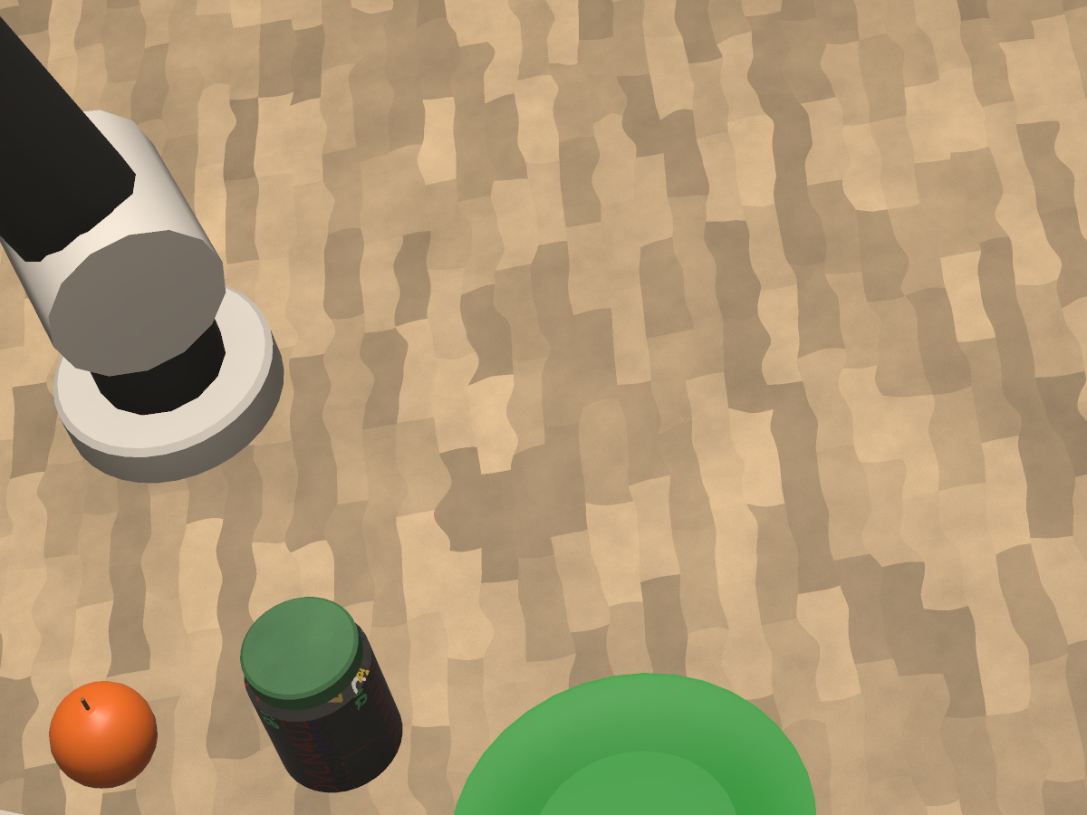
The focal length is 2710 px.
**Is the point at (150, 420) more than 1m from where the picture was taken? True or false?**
True.

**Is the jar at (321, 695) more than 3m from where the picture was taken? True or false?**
False.

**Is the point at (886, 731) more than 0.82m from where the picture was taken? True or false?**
True.

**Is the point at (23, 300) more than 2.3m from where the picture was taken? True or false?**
False.

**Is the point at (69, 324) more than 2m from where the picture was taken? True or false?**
False.

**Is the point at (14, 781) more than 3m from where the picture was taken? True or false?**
False.

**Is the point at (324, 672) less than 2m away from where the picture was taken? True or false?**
True.

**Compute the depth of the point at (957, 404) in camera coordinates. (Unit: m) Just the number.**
1.62

